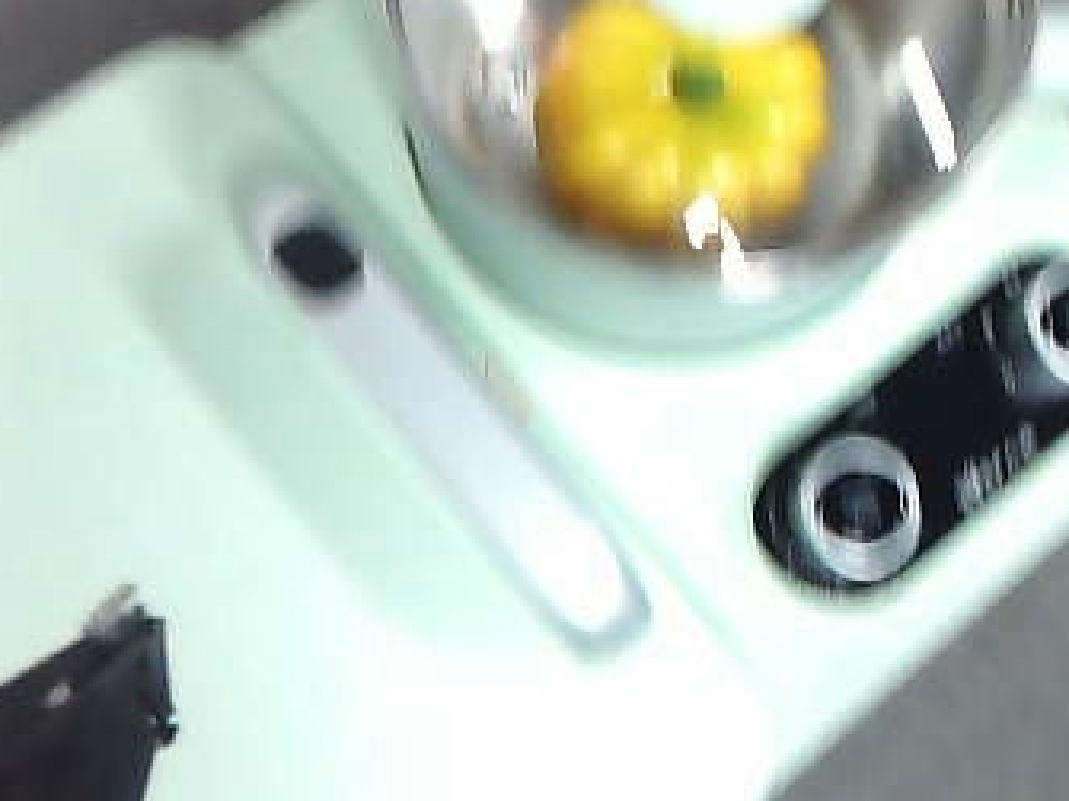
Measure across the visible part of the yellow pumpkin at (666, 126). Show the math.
Physical size ≈ 6.8 cm
Endpoints: (541, 97), (814, 162)
Apparent size = sqrt((814 - 541)^2 + (162 - 97)^2) = 281 px
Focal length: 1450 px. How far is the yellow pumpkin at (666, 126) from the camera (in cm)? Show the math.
Distance from the camera = focal length * physical size / apparent size = 1450 * 6.8 / 281 = 35.1 cm
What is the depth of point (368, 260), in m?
0.332
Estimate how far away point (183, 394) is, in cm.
35.9
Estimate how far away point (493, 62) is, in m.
0.355
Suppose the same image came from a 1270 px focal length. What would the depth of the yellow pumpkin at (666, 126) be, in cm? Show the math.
Distance from the camera = focal length * physical size / apparent size = 1270 * 6.8 / 281 = 30.7 cm
